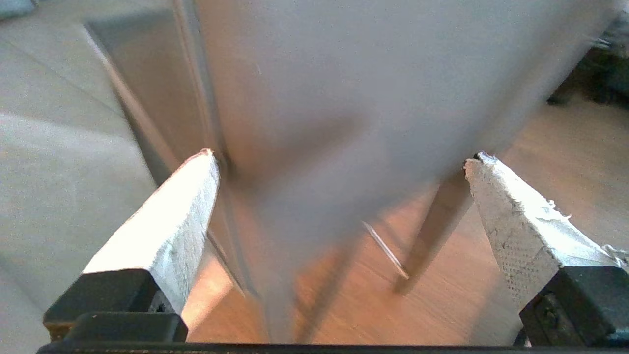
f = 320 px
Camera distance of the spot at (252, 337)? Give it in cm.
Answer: 71.3 cm.
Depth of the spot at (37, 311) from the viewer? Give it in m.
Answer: 0.705 m.
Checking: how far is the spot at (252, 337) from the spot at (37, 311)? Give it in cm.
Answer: 48.2 cm.
